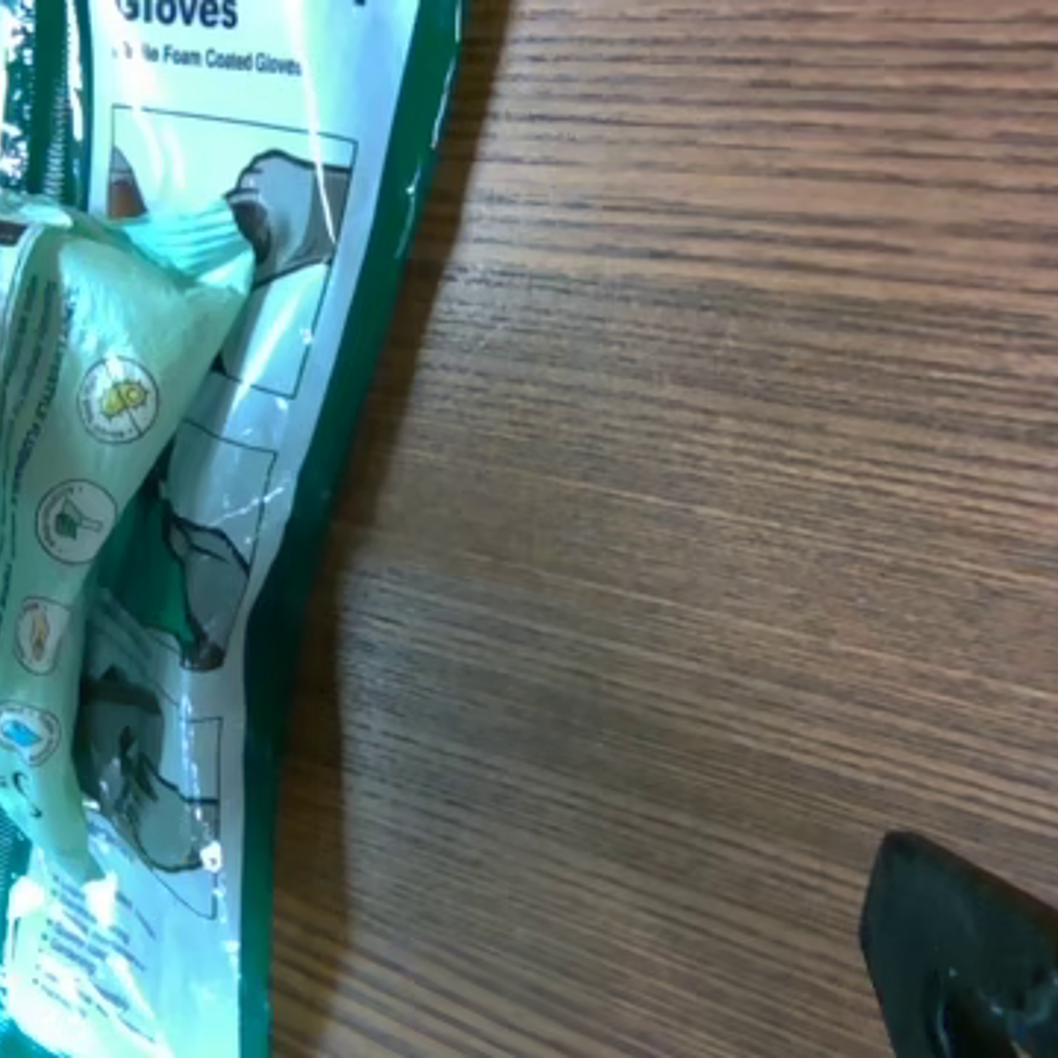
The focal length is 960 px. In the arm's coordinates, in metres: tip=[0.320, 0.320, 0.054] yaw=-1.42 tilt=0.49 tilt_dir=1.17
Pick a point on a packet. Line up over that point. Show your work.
Packet: pixel (260, 107)
Where the gripper would land: (574, 681)
Offset right in the image ~ -0.047 m
Offset up in the image ~ 0.088 m
Image right, in the arm's axes = (cos(yaw), sin(yaw)) = (cos(-1.42), sin(-1.42)) = (0.150, -0.989)
Image up, in the arm's axes = (-sin(yaw), cos(yaw)) = (0.989, 0.150)
Move = offset right * image right + offset up * image up = -0.047 * (0.150, -0.989) + 0.088 * (0.989, 0.150) = (0.080, 0.060) m
Goal = tip + move = (0.320, 0.320) + (0.080, 0.060) = (0.400, 0.380) m
Length of the move = sqrt(0.080**2 + 0.060**2) = 0.100 m
Lined up to begin with (within 0.02 m)? 0.100 >= 0.02, so no
